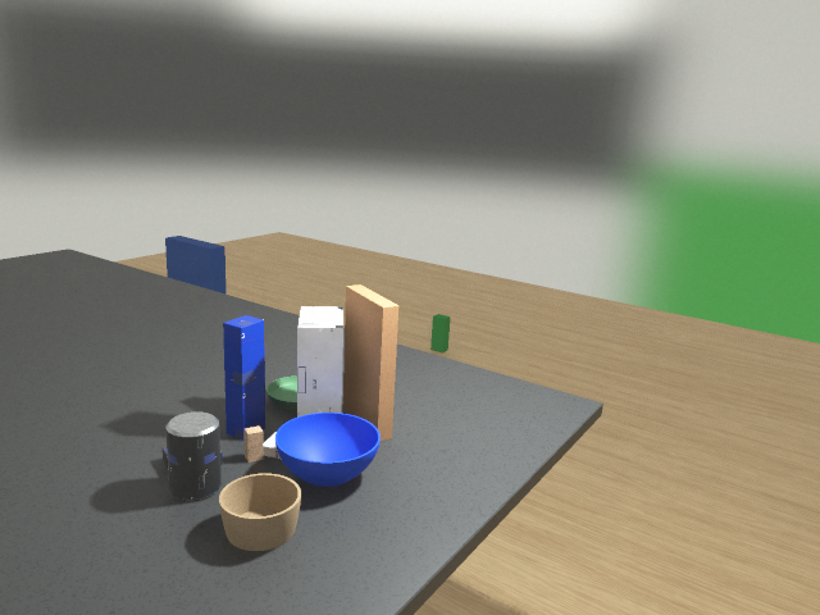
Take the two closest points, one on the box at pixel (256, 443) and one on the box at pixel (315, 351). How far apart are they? 0.070 meters
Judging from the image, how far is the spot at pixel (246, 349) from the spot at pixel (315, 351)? 0.115 meters
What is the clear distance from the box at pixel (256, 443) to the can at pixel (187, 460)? 0.062 meters
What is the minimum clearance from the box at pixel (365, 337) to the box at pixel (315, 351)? 0.009 meters
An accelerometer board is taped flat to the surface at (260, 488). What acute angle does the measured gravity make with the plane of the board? 7°
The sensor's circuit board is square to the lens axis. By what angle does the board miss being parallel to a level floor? 73°
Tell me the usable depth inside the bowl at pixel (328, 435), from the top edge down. 0.066 meters
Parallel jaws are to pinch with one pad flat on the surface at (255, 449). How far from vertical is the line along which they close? 90°
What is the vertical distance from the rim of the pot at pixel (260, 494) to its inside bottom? 0.051 meters
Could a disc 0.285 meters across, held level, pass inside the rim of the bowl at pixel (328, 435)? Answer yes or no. no
